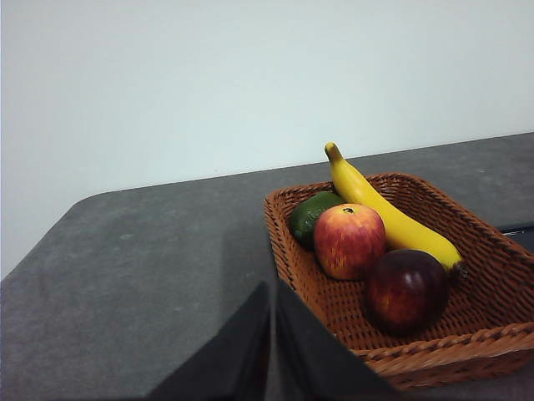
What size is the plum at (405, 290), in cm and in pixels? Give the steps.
Actual size ≈ 6.5 cm
Edges: (378, 322), (433, 258)
Size in pixels = √((433 - 378)² + (322 - 258)²) = 84 px
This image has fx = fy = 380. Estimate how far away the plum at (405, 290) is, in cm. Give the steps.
Depth = focal length × actual size / size in pixels = 380 × 6.5 / 84 = 29.4 cm
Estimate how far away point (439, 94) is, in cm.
74.4
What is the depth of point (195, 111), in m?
0.695
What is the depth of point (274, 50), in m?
0.669
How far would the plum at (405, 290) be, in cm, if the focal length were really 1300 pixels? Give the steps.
Depth = focal length × actual size / size in pixels = 1300 × 6.5 / 84 = 100.6 cm
